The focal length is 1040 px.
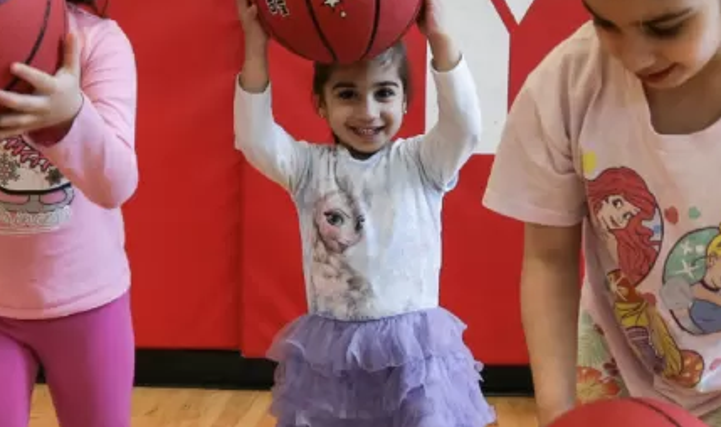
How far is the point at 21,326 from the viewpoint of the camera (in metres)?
1.71

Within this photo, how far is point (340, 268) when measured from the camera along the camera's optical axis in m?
1.98

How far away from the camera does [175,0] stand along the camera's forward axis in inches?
133

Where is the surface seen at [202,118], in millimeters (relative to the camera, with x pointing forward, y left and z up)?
(3424, 522, 313)

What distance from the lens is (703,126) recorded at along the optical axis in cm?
136

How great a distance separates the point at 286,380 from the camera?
204 cm

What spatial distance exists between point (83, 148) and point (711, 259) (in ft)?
2.87

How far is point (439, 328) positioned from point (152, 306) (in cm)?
175

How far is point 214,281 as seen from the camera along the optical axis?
3.50 meters

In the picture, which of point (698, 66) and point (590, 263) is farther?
point (590, 263)

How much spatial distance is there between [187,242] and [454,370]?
167cm

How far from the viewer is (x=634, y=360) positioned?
159 centimetres

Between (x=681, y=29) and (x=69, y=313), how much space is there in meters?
1.06

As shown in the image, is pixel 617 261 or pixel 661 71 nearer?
pixel 661 71

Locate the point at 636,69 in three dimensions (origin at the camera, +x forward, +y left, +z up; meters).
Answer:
(1.22, -0.32, 0.17)

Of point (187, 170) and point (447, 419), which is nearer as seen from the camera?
point (447, 419)

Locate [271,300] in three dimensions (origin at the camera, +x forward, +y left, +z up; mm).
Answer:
(3458, 298, -290)

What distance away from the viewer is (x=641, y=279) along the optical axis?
1464 millimetres

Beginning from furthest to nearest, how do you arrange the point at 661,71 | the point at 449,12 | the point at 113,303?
the point at 449,12 → the point at 113,303 → the point at 661,71

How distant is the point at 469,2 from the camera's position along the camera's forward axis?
132 inches

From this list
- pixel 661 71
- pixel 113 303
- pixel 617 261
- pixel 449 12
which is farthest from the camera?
pixel 449 12

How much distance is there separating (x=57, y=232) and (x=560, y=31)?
2.10m

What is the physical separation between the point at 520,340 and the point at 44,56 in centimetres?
241
